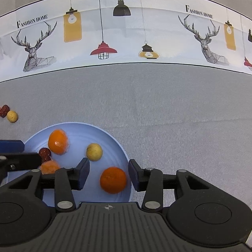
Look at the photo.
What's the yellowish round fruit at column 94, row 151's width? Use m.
0.026m.
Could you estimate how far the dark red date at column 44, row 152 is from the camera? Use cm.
22.8cm.
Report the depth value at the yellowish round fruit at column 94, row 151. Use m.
0.219m.
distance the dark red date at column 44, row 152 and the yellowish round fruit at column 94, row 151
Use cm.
8.6cm.
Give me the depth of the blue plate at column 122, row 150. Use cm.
21.2cm.
